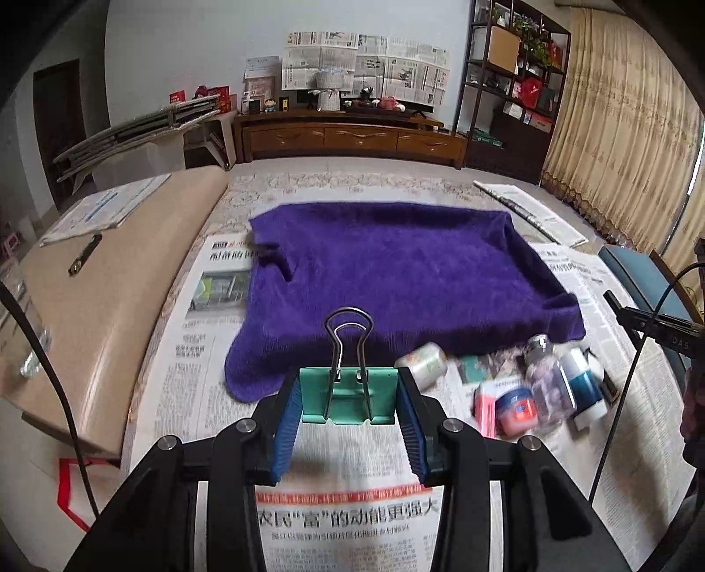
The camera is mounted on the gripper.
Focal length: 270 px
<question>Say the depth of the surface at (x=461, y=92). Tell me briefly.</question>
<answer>I'd say 68.8 in.</answer>
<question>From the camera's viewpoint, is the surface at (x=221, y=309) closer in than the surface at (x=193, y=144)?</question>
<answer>yes</answer>
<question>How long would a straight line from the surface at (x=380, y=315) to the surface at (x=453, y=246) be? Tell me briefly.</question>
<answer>Approximately 6.6 in.</answer>
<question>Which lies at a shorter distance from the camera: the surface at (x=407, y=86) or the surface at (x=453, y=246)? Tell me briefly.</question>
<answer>The surface at (x=453, y=246) is closest.</answer>
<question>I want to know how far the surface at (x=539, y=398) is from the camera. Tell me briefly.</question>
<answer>About 7.1 in from the camera.</answer>
